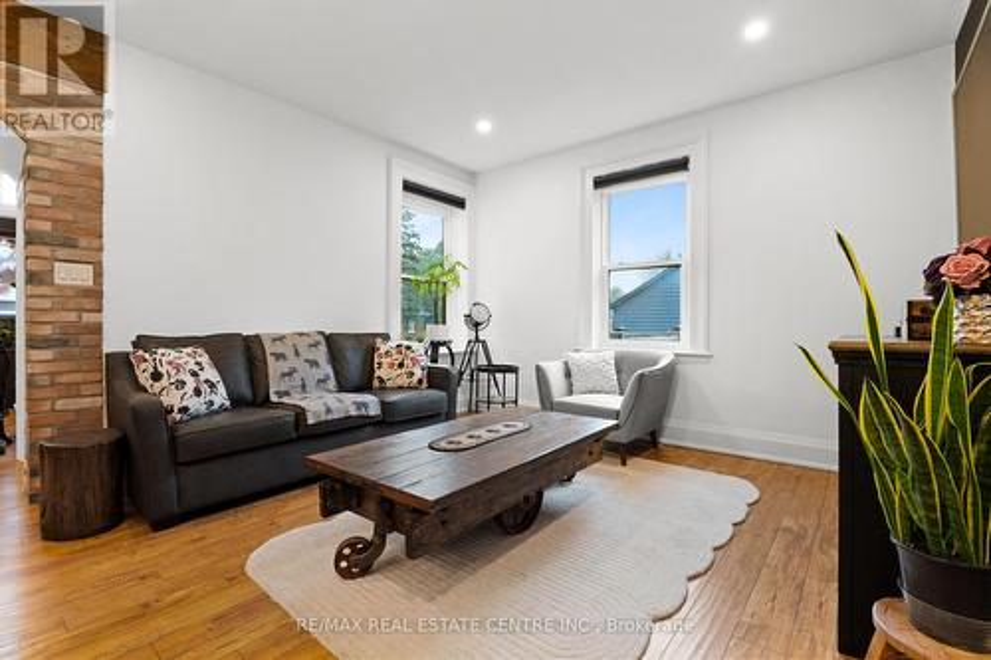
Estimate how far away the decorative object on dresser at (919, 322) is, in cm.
144.2
